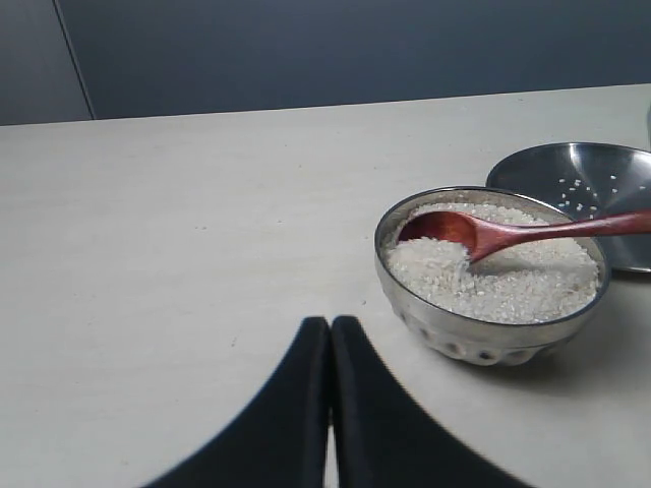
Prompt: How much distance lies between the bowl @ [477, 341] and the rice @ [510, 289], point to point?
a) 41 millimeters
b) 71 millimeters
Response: b)

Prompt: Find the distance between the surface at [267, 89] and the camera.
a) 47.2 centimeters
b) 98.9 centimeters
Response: b)

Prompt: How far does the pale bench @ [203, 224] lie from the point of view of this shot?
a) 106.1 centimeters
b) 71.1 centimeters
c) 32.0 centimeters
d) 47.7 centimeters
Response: d)

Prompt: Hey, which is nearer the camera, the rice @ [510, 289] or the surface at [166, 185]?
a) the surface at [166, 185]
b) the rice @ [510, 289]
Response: b)

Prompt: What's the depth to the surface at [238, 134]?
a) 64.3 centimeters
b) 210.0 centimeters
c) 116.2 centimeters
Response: a)

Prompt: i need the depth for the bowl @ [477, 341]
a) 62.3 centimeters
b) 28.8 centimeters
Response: b)

